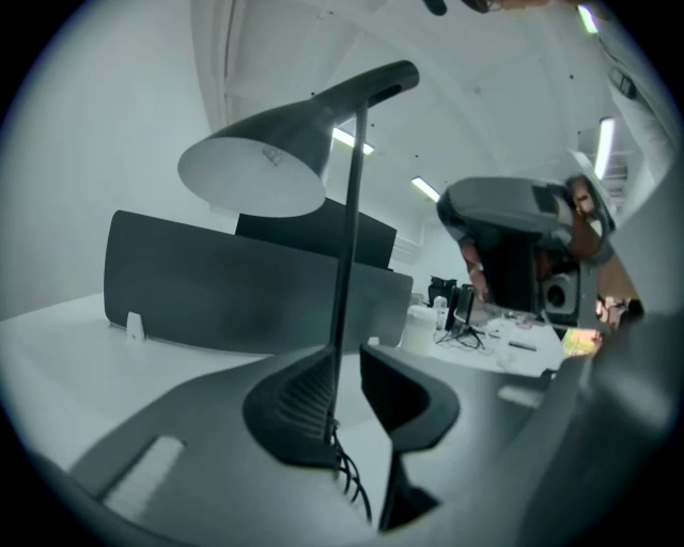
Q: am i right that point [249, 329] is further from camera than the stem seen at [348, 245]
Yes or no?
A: yes
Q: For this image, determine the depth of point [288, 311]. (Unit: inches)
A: 13.5 in
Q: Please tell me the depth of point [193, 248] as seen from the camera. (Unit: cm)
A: 24.5 cm
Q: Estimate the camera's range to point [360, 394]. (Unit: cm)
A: 26.4 cm
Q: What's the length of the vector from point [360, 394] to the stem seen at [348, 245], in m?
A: 0.299 m
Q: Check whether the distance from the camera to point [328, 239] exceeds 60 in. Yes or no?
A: no
